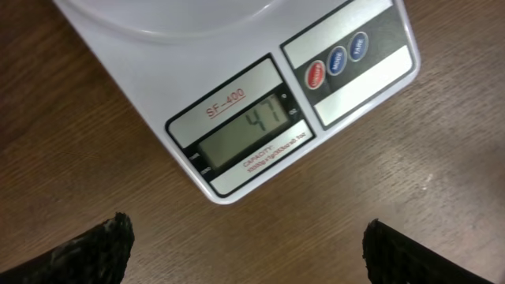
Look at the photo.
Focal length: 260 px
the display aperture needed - 1.7 centimetres
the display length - 5.0 centimetres
